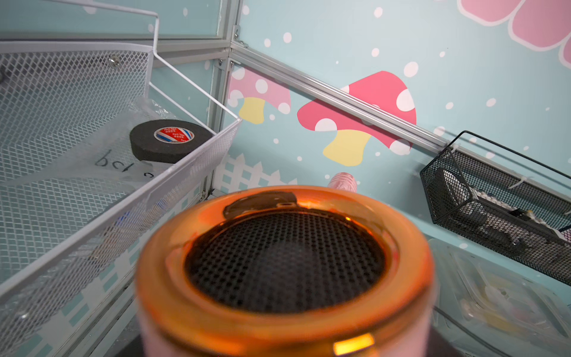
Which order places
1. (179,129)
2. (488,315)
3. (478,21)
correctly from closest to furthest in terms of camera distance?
(179,129), (478,21), (488,315)

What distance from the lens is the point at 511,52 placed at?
0.379 metres

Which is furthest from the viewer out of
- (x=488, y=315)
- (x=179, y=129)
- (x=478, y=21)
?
(x=488, y=315)

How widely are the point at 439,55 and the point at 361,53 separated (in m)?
0.153

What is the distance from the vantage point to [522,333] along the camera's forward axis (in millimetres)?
421

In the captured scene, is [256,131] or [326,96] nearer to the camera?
[326,96]

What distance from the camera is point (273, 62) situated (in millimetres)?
447

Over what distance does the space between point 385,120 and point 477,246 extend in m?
0.488

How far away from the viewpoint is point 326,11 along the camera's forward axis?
0.405m

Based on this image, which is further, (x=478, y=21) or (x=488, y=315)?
(x=488, y=315)

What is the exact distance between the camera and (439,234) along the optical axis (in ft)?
1.969

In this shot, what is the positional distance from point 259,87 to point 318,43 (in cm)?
16.6

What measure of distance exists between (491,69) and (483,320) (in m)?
0.475

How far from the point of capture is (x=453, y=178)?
1.309ft

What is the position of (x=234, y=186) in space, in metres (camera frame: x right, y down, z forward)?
(-0.184, 0.041, 0.678)

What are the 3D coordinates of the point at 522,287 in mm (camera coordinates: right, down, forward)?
(607, 279, 517)

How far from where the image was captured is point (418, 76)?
42.7 centimetres

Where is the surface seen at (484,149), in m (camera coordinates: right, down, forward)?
(0.460, -0.052, 0.466)

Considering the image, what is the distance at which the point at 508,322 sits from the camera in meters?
0.421

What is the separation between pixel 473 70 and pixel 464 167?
19.1cm

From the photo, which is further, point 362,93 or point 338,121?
point 338,121

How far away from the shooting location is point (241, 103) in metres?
0.534

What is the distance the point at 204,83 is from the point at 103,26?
23.4 centimetres
